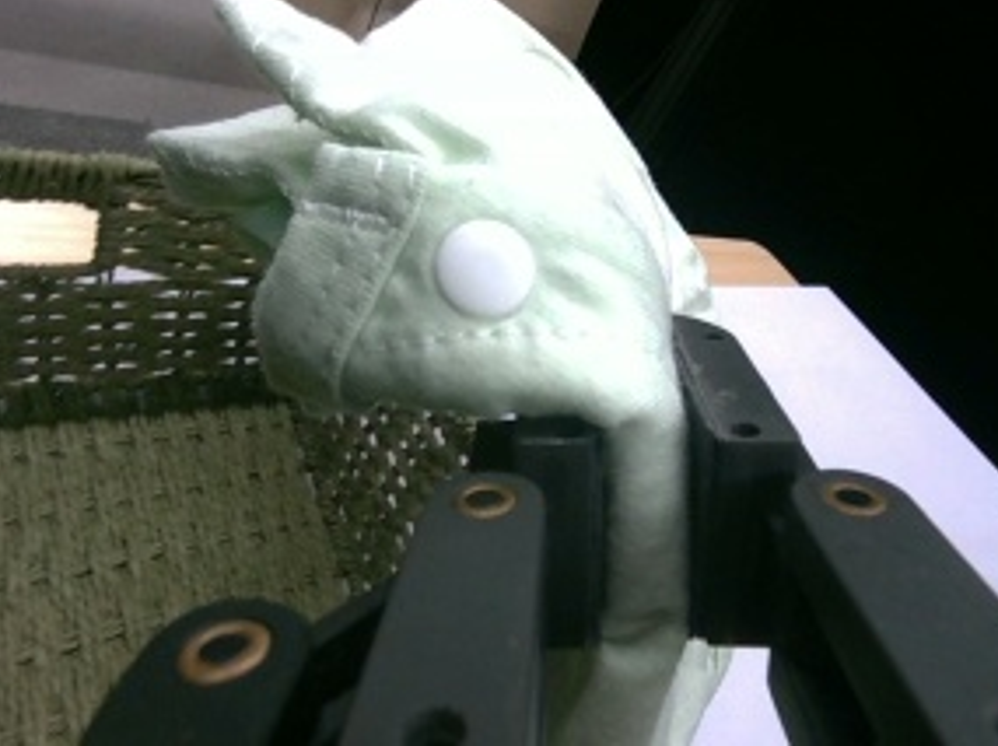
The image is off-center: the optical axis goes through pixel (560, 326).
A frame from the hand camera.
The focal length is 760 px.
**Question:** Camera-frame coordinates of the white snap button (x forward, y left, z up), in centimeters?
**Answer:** (8.2, 0.8, 0.7)

